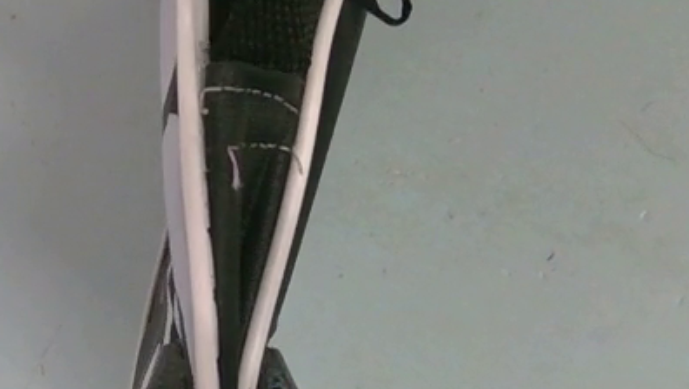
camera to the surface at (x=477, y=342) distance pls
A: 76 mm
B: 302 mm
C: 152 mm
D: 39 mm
B
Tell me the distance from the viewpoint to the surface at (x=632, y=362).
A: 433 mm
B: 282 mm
B
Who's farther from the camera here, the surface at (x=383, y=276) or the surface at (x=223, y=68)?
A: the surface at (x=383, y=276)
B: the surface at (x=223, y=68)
A
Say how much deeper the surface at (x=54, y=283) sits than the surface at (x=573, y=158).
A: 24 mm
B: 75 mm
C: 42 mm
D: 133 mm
B
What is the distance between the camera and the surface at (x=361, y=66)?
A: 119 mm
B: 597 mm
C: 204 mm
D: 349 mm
D
